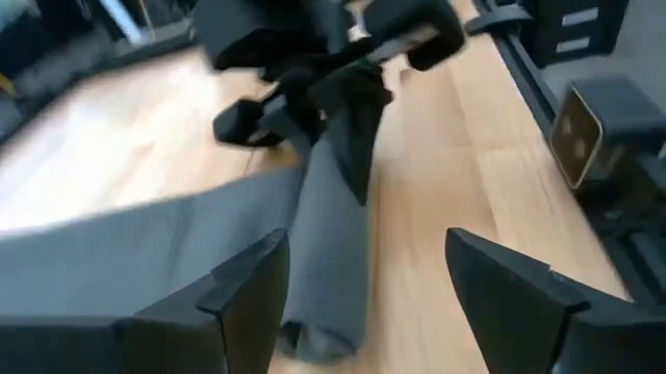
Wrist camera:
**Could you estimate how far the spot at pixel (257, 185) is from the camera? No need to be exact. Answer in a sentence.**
Measured from the camera, the spot at pixel (257, 185) is 281 millimeters away.

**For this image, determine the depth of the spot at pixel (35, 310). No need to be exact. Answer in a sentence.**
From the look of it, the spot at pixel (35, 310) is 258 millimeters from the camera.

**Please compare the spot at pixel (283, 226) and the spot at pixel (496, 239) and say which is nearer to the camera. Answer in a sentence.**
Of the spot at pixel (283, 226) and the spot at pixel (496, 239), the lower depth value goes to the spot at pixel (496, 239).

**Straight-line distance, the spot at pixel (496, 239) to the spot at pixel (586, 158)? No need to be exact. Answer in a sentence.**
The distance from the spot at pixel (496, 239) to the spot at pixel (586, 158) is 62 millimeters.

